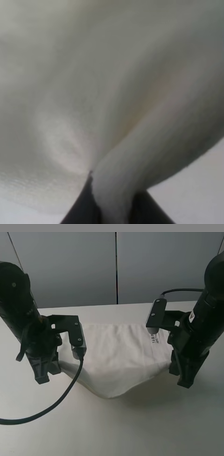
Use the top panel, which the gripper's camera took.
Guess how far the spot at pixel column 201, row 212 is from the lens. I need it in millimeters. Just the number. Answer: 208
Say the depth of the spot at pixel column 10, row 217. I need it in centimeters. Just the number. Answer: 20.6
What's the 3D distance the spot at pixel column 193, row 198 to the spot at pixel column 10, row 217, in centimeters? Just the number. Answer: 13.3
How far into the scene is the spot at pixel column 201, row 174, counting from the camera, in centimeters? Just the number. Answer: 20.0
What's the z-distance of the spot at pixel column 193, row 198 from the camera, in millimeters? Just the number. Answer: 205
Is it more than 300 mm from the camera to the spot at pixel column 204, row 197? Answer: No
